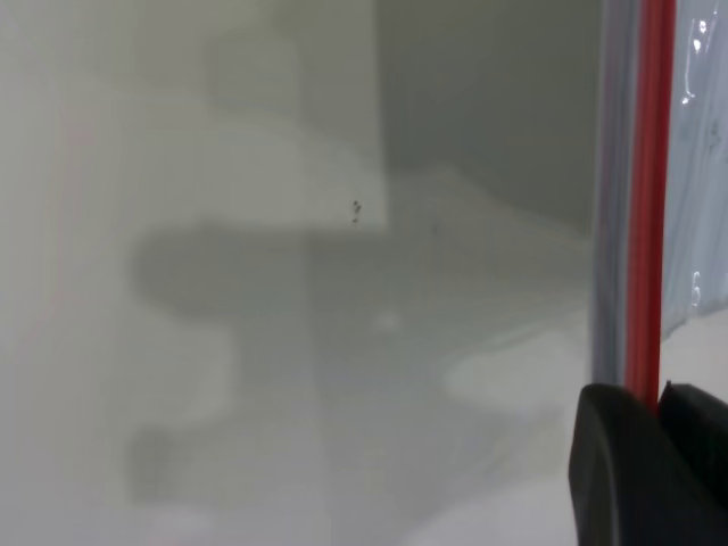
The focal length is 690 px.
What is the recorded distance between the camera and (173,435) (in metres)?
0.25

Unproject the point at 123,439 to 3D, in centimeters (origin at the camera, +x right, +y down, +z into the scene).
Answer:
(-8.6, 5.5, 24.5)

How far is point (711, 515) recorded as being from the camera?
0.287 feet

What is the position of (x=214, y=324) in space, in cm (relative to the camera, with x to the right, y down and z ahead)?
(-5.5, 1.5, 24.4)

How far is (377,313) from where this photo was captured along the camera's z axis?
0.25 metres

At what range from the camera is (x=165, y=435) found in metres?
0.25

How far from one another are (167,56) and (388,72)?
0.07 meters

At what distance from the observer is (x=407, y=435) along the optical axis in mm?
254

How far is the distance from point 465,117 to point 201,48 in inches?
3.73

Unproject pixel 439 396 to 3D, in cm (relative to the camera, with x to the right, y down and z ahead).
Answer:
(2.5, 4.2, 25.5)

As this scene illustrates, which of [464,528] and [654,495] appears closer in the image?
[654,495]

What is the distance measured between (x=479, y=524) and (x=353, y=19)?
0.616 feet

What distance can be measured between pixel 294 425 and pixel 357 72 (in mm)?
128

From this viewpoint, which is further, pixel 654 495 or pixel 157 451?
pixel 157 451

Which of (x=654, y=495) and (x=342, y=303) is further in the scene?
(x=342, y=303)

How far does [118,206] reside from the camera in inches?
9.40

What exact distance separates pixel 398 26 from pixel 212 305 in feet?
0.39

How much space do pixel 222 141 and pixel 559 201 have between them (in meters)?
0.12

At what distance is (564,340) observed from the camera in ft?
0.86

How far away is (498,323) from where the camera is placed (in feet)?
0.84

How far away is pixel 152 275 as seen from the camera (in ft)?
0.79
